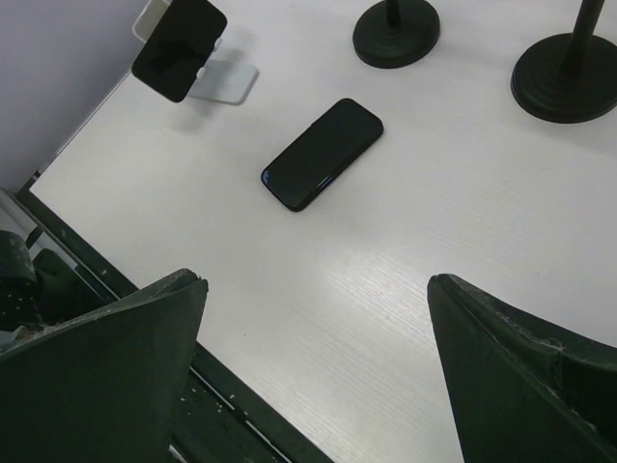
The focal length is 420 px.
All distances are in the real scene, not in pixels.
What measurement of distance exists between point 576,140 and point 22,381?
0.487m

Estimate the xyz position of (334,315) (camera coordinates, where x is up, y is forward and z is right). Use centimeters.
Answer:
(-8.5, 42.4, 2.7)

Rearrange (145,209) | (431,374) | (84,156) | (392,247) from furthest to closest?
(84,156)
(145,209)
(392,247)
(431,374)

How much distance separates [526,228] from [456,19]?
295mm

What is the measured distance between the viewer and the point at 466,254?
15.95 inches

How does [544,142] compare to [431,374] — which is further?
[544,142]

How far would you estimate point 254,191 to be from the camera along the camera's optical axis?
0.514 meters

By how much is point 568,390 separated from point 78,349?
86mm

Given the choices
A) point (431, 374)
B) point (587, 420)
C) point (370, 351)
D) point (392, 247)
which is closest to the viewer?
point (587, 420)

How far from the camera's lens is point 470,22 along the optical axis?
0.511 m

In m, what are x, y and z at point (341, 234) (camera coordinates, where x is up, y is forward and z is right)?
(-0.003, 0.457, 0.036)

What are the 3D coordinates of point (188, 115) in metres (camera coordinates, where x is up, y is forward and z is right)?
(0.167, 0.603, -0.172)

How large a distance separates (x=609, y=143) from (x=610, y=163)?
0.92 inches

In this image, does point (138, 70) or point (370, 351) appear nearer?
point (370, 351)

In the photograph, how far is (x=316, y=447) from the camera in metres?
0.382

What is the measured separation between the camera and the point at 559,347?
0.257 feet

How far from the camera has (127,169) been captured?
23.60 inches

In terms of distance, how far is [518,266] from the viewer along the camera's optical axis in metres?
0.386

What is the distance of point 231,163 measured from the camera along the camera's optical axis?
544 millimetres

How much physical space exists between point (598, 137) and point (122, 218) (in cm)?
57.2

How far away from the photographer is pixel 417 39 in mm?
508

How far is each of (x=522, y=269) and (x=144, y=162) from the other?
49.9 centimetres

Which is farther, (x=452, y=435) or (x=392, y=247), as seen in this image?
(x=392, y=247)
